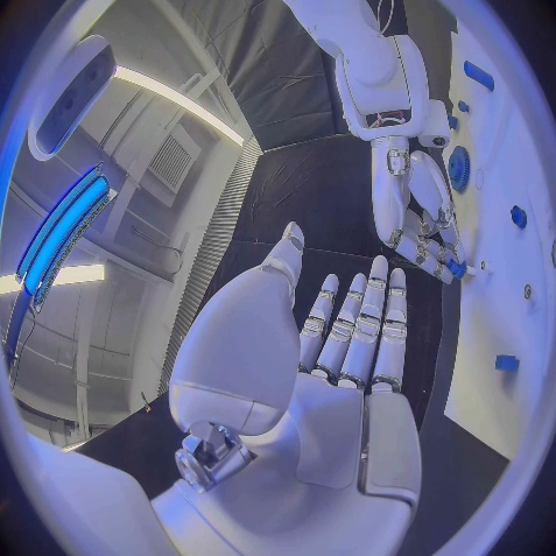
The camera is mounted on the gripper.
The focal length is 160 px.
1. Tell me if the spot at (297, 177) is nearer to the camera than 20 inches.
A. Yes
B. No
B. No
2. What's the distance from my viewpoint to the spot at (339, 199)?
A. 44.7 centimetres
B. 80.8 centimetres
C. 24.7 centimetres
B. 80.8 centimetres
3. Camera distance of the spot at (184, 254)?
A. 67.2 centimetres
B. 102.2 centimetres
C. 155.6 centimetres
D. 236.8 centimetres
C. 155.6 centimetres
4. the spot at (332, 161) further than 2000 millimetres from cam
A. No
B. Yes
A. No
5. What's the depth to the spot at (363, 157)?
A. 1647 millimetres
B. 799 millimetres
B. 799 millimetres
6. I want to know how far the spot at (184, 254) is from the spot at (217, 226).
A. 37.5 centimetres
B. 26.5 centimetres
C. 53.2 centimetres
C. 53.2 centimetres
